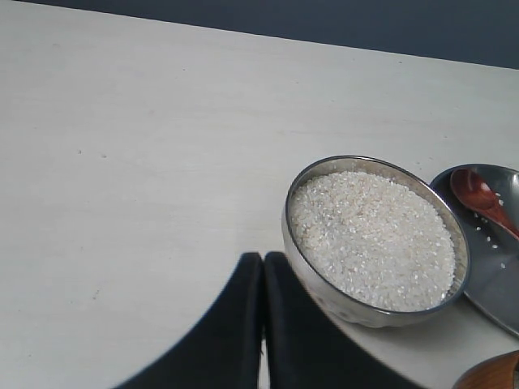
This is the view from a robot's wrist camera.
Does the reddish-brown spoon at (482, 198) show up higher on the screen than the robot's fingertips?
Yes
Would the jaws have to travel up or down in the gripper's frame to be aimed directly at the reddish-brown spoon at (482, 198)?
Down
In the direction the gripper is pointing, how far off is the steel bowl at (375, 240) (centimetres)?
Approx. 15.9 cm
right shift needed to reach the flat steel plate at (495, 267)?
Yes
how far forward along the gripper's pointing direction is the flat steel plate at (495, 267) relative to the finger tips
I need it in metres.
Approx. 0.205 m
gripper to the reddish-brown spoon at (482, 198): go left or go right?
Right
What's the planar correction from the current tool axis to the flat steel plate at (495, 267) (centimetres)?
20.9 cm right and 13.0 cm down
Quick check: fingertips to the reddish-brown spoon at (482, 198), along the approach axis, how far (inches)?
Approx. 10.4 in
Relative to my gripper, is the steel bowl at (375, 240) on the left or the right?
Right
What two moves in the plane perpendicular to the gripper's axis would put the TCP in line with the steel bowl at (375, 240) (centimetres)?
8.4 cm right and 7.6 cm down
